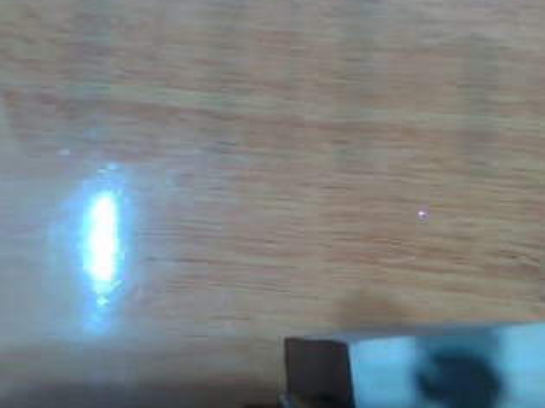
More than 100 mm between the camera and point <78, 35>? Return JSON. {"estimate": true}
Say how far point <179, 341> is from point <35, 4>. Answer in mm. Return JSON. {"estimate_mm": 121}
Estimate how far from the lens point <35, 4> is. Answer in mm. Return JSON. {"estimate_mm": 254}
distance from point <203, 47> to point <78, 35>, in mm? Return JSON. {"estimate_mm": 42}
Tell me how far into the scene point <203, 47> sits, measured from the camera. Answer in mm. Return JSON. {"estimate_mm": 267}
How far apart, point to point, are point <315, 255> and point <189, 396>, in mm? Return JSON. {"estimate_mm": 63}
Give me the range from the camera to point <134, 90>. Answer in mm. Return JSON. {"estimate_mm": 258}
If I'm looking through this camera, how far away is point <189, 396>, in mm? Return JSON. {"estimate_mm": 247}
